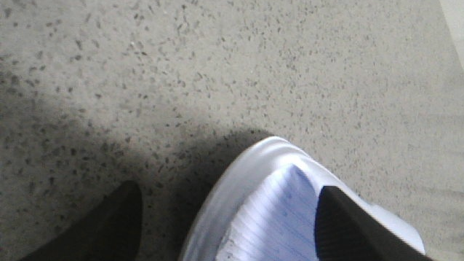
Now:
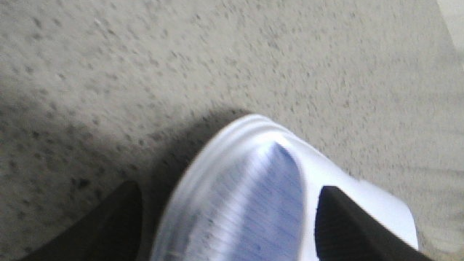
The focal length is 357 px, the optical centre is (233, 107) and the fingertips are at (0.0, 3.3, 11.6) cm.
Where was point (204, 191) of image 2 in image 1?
[228, 212]
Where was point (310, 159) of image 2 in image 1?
[324, 180]
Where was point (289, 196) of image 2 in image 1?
[303, 217]
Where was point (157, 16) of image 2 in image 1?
[186, 38]
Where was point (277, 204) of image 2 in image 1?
[292, 225]
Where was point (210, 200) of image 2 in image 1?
[233, 221]
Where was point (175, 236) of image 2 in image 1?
[202, 257]
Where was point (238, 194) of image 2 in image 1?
[258, 215]
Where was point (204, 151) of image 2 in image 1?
[228, 172]
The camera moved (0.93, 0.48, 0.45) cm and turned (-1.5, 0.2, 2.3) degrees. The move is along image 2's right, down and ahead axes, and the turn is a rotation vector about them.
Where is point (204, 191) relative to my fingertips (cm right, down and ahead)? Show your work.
Match in image 1: (228, 212)
Lens distortion: small
Corrected for the turn = (228, 212) rotated by (1.5, -0.2, -2.3) degrees = (231, 202)
Disparity in x = 231 - 204 = 27 px
Pixels from centre = 231 - 233 = -2 px
Depth = (focal length * move right - pixels from centre * move ahead) / disparity = (357 * 0.93 - (-2) * 0.45) / 27 = (332.01 - (-0.9)) / 27 = 332.91 / 27 = 12.3 cm
Right of the camera = (x - centre x) * depth / focal length = (204 - 233) * 12.3 / 357 = -1.0 cm
Down from the camera = (y - centre y) * depth / focal length = (191 - 107) * 12.3 / 357 = 2.9 cm
Offset = (right, down, depth) - fingertips = (-1.0, 2.9, 12.3) - (0.0, 3.3, 11.6) = (-1.0, -0.4, 0.7) cm
Would closing now pinch that exact spot? maybe
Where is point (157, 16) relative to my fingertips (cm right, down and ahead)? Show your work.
Match in image 1: (186, 38)
Lens distortion: small
Corrected for the turn = (186, 38) rotated by (1.5, -0.2, -2.3) degrees = (182, 30)
Disparity in x = 182 - 157 = 25 px
Pixels from centre = 182 - 233 = -51 px
Depth = (focal length * move right - pixels from centre * move ahead) / disparity = (357 * 0.93 - (-51) * 0.45) / 25 = (332.01 - (-22.95)) / 25 = 354.96 / 25 = 14.2 cm
Right of the camera = (x - centre x) * depth / focal length = (157 - 233) * 14.2 / 357 = -3.0 cm
Down from the camera = (y - centre y) * depth / focal length = (16 - 107) * 14.2 / 357 = -3.6 cm
Offset = (right, down, depth) - fingertips = (-3.0, -3.6, 14.2) - (0.0, 3.3, 11.6) = (-3.0, -6.9, 2.6) cm
Would closing now pinch that exact spot? no
